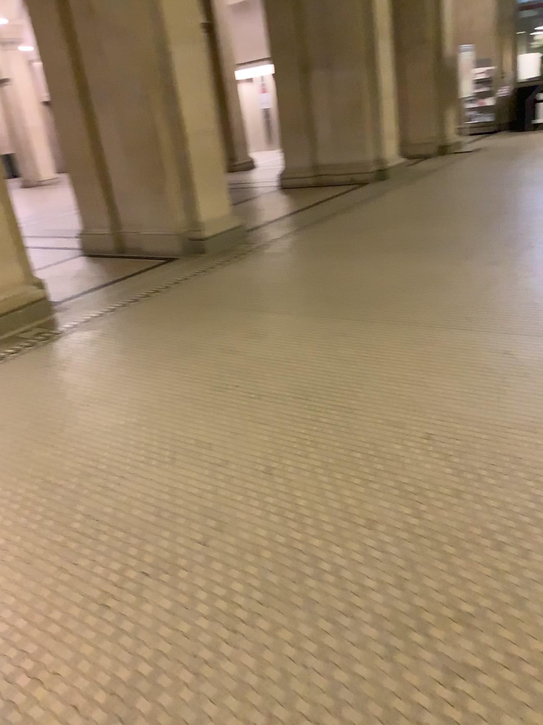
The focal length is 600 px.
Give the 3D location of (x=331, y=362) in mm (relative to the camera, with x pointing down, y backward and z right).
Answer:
(43, -3281, 332)

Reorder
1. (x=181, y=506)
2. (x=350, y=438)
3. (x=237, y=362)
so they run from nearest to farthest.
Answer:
(x=181, y=506) → (x=350, y=438) → (x=237, y=362)

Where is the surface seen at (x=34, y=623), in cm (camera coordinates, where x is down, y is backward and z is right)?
(81, -181, -71)

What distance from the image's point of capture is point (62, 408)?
3.23 metres

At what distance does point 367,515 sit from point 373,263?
3215 millimetres

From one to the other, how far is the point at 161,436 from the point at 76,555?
79 centimetres

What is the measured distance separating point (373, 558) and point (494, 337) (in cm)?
184

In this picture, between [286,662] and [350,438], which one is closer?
[286,662]

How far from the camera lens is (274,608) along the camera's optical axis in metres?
1.73

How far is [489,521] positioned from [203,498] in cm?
102

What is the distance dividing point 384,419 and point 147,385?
4.54ft

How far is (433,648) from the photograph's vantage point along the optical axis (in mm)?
1538

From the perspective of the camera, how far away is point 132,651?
1.66 m

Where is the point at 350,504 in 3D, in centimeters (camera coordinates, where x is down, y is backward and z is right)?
(53, -213, 29)

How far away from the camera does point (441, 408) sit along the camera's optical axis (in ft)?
8.71

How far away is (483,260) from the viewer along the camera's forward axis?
4660 millimetres

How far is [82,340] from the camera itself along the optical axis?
4234mm

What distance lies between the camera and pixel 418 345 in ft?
10.9

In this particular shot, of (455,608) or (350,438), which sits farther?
(350,438)

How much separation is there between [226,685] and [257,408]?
150 cm

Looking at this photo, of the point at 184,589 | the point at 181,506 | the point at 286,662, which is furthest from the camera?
the point at 181,506

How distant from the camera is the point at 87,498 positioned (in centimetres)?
239
